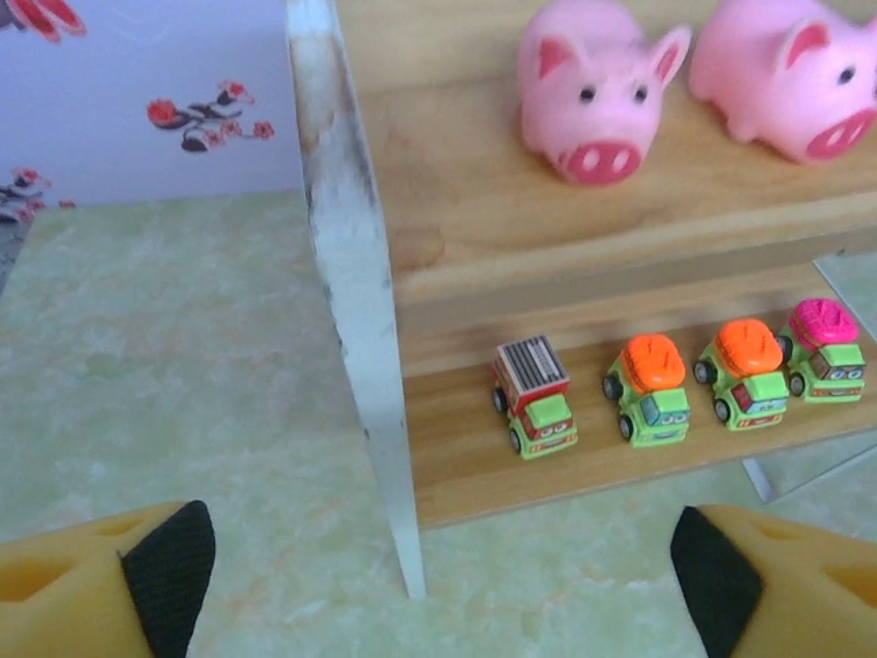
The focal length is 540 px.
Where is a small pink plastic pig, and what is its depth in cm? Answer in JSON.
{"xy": [592, 78], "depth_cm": 10.9}
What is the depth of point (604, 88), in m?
0.109
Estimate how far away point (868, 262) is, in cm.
56.1
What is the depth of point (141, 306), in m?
0.513
